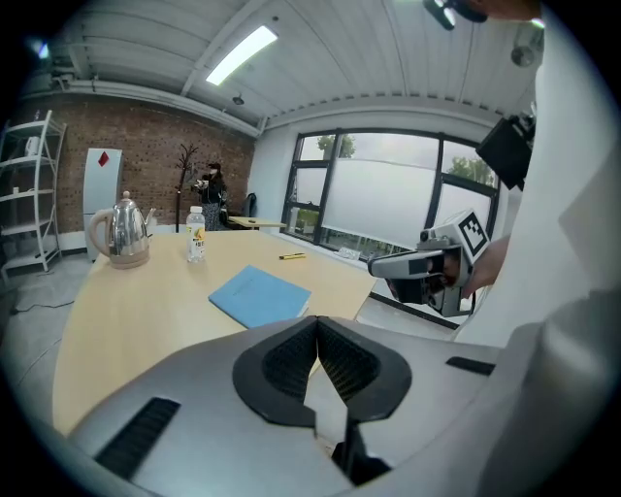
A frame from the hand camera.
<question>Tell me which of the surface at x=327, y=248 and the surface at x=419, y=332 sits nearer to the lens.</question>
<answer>The surface at x=419, y=332</answer>
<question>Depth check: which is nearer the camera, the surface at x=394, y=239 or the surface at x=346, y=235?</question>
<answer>The surface at x=394, y=239</answer>
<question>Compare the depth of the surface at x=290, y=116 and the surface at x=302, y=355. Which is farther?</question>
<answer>The surface at x=290, y=116</answer>
